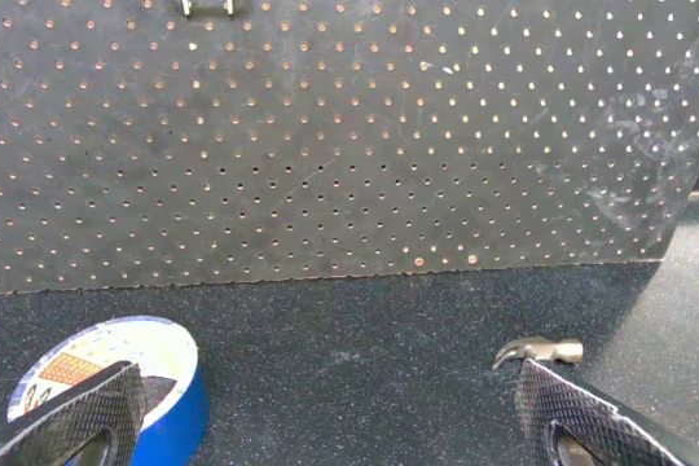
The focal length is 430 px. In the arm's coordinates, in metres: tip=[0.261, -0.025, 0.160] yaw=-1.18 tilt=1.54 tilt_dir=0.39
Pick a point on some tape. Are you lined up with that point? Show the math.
Tape: pixel (179, 425)
Where the gripper would land, going straight down: below the picture
Offset right in the picture ~ -0.077 m
Offset up in the picture ~ 0.070 m
Picture right, in the arm's axes = (cos(yaw), sin(yaw)) = (cos(-1.18), sin(-1.18)) = (0.381, -0.925)
Picture up, in the arm's axes = (-sin(yaw), cos(yaw)) = (0.925, 0.381)
Move = offset right * picture right + offset up * picture up = -0.077 * (0.381, -0.925) + 0.070 * (0.925, 0.381) = (0.035, 0.098) m
Target = tip + move = (0.261, -0.025) + (0.035, 0.098) = (0.296, 0.073) m
Distance to move = sqrt(0.035**2 + 0.098**2) = 0.104 m
Lined up (within 0.02 m)? 0.104 >= 0.02, so no
